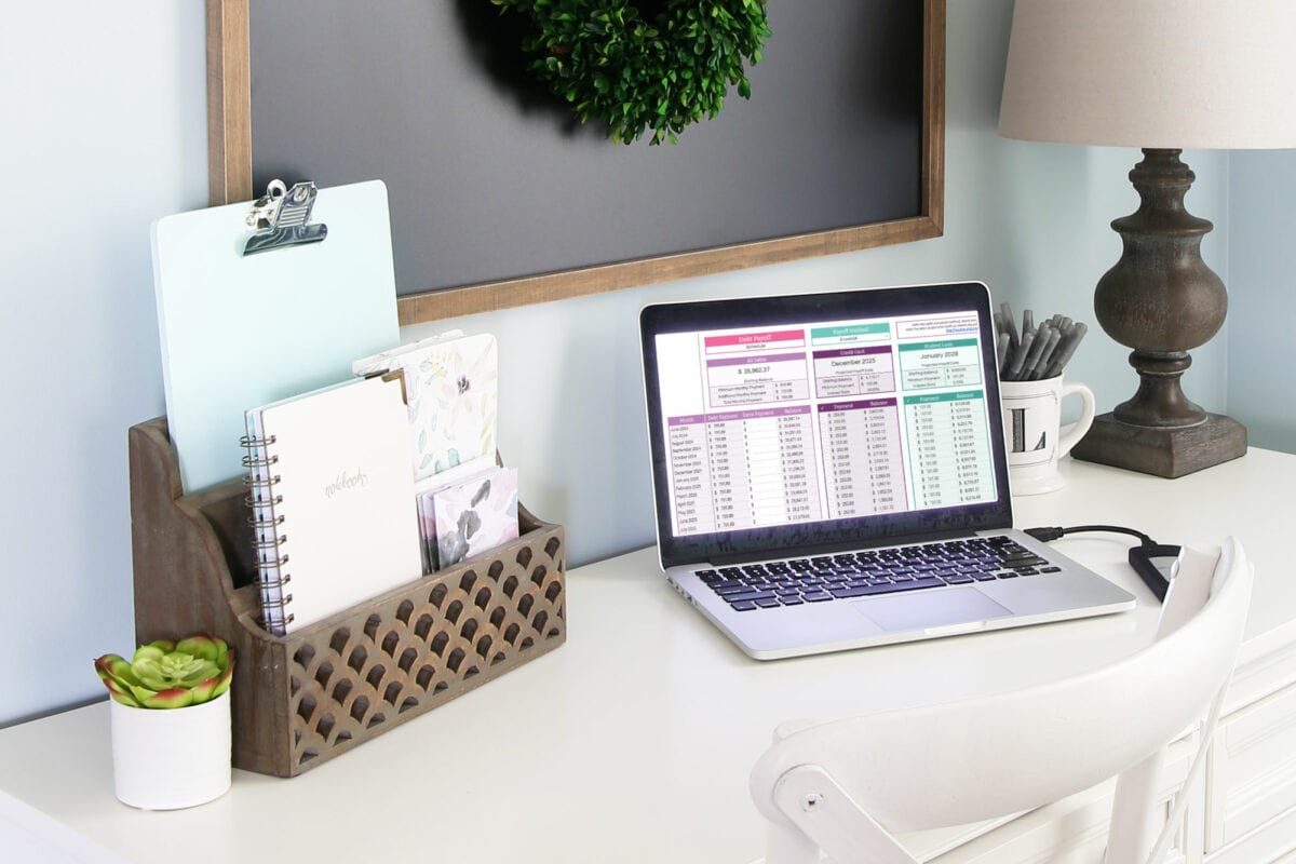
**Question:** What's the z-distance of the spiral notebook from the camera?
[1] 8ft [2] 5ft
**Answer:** 2

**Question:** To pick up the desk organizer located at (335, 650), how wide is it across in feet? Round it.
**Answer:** 1ft

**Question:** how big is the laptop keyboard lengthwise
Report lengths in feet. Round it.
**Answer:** 1ft

